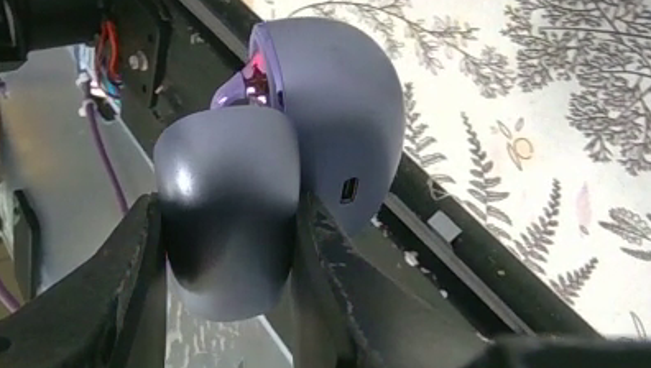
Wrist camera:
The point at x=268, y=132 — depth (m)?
approximately 0.122 m

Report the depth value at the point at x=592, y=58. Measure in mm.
approximately 231 mm

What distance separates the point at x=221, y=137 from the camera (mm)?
approximately 120 mm

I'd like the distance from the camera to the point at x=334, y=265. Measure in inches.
approximately 4.0 in

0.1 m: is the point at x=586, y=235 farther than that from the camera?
yes

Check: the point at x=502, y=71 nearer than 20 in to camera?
yes

